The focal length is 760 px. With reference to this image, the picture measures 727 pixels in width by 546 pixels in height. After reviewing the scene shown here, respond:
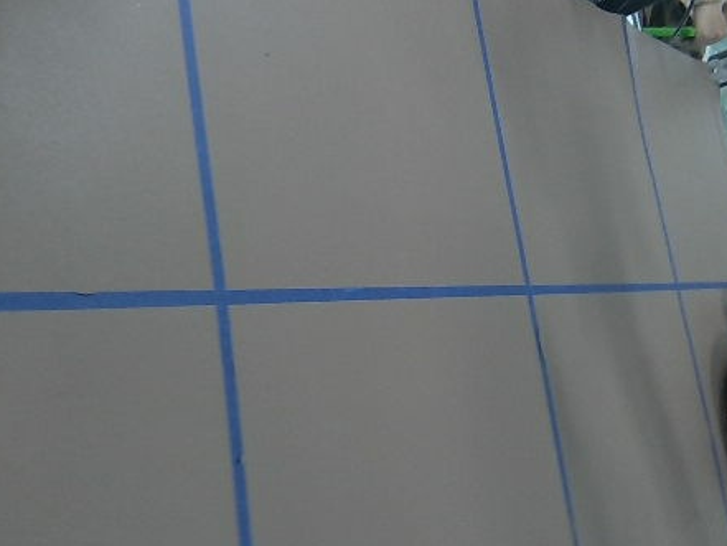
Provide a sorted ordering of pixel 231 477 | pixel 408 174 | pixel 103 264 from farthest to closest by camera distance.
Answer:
pixel 408 174 > pixel 231 477 > pixel 103 264

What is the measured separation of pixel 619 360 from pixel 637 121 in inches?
15.25

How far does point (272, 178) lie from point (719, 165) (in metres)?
1.056

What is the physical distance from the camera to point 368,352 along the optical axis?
1.932 ft

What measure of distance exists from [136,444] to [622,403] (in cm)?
62.5

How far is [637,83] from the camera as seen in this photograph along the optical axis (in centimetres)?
114.3

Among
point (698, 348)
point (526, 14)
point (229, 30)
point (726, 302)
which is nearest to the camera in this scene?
point (229, 30)

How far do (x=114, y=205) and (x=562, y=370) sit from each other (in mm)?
523

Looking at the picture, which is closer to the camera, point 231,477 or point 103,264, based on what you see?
point 103,264

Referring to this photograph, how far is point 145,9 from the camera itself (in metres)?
0.490

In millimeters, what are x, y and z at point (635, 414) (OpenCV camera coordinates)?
(308, 161, 908)

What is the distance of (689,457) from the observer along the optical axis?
99.7cm

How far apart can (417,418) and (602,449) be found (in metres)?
0.307

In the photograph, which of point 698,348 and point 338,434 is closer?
point 338,434

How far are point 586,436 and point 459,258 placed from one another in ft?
0.825

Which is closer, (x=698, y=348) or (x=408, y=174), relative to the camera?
(x=408, y=174)

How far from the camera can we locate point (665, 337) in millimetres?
1021

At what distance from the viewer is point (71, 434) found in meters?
0.399

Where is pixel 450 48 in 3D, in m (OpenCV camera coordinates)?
(0.087, -0.225, 0.770)

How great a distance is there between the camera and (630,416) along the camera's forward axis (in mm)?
898

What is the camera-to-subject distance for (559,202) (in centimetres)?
87.9

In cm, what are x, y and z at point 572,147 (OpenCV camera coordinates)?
(24.9, -15.1, 93.5)

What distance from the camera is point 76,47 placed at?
44.5 centimetres
